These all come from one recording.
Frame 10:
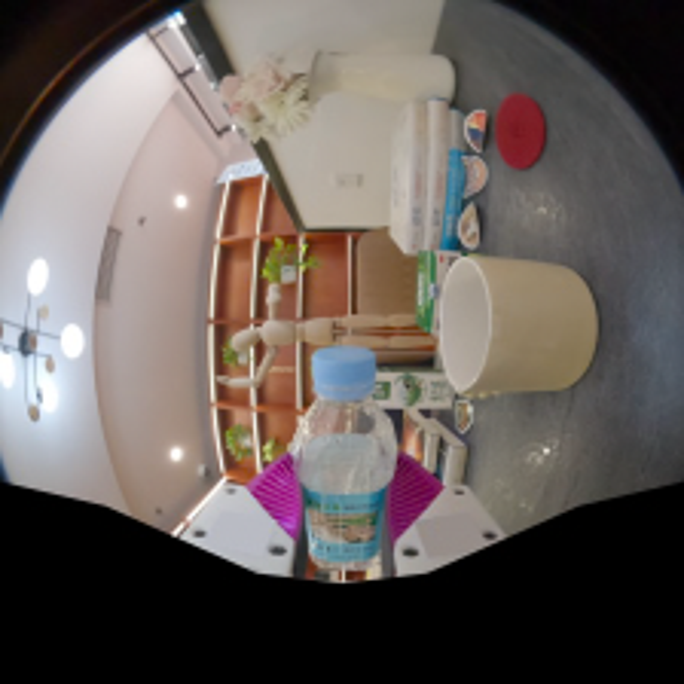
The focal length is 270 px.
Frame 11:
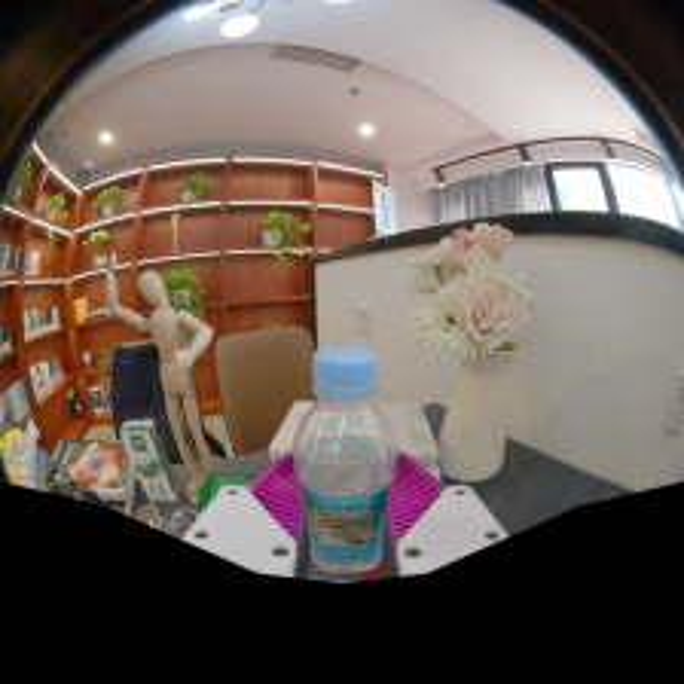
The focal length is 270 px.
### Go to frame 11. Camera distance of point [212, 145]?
1.60m

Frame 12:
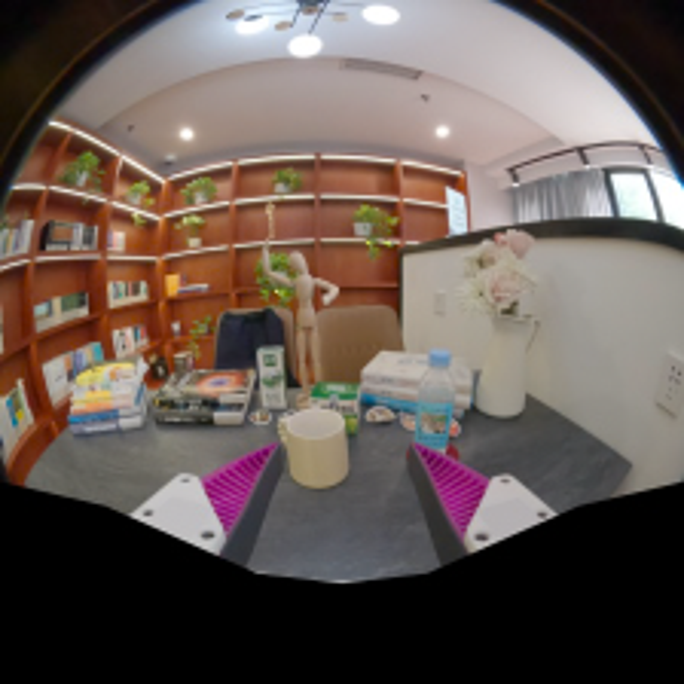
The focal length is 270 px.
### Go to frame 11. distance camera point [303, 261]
2.37m

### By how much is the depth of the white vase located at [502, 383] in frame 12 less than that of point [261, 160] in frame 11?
1.39m

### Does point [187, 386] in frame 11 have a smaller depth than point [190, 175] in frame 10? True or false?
true

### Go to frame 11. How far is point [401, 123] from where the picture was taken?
1.57m

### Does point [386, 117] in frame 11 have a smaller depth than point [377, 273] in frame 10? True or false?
false

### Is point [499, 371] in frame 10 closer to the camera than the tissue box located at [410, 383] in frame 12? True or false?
true

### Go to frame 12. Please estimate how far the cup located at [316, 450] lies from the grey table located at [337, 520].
0.10m

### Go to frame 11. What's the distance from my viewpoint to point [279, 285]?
2.31m

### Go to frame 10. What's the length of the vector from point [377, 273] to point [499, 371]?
0.91m

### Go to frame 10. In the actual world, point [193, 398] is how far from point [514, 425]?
2.63m

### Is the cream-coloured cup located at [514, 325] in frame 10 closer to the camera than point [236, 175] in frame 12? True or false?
true

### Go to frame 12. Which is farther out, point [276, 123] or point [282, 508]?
point [276, 123]

